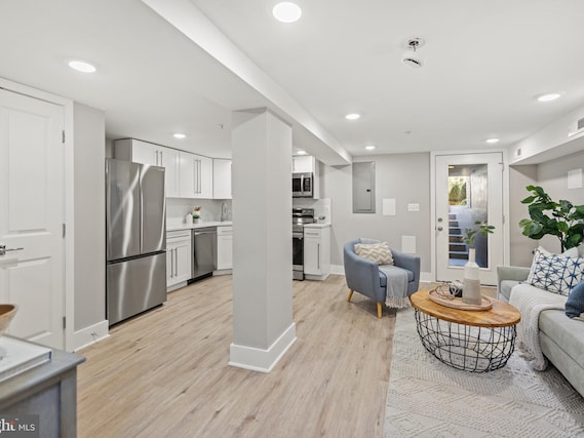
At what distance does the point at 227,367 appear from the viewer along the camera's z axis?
2.42 metres

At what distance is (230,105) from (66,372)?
6.33 ft

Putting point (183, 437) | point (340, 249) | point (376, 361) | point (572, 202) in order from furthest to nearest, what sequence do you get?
point (340, 249), point (572, 202), point (376, 361), point (183, 437)

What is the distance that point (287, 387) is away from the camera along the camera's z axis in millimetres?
2159

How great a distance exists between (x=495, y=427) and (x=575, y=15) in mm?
2257

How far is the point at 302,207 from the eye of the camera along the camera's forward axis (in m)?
5.79

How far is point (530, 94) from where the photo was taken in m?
2.54

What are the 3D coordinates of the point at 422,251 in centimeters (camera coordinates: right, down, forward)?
(223, 56, 516)

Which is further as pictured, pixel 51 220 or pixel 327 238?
pixel 327 238

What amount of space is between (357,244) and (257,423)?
276 centimetres

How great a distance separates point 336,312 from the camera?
365 cm

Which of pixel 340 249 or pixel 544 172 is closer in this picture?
pixel 544 172

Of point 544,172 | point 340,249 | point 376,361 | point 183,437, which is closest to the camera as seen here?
point 183,437

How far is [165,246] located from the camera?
3.90 meters

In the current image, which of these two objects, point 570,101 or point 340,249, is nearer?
point 570,101

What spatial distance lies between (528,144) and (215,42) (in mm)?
4203

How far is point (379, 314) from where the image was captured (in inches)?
136

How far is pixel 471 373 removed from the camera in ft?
7.55

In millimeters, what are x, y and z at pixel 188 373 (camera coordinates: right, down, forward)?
(-790, 1184, 2339)

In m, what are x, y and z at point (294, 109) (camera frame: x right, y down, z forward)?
(0.02, -0.96, 2.65)

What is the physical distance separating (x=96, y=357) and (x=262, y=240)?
5.71 feet

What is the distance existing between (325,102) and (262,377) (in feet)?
7.73

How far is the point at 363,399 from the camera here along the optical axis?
202 centimetres
